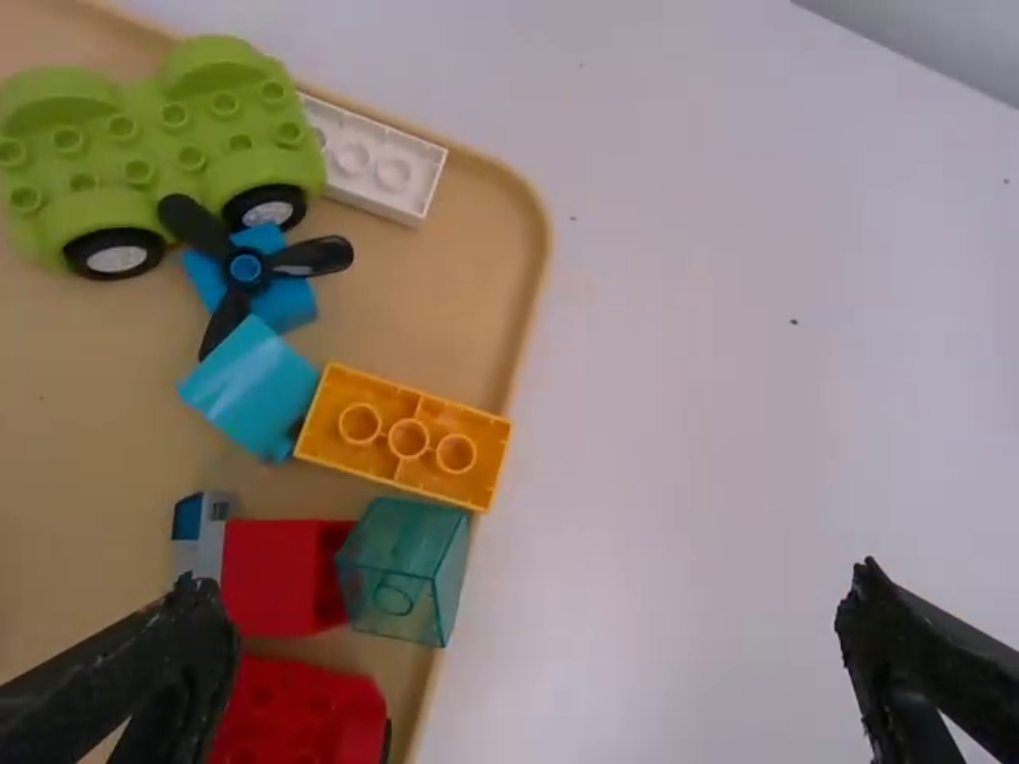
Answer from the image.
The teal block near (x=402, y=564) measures 3.9 centimetres across.
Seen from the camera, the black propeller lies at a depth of 19.5 centimetres.
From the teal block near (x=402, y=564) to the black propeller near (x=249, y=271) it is 10.3 centimetres.
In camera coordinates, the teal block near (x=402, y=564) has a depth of 18.5 centimetres.
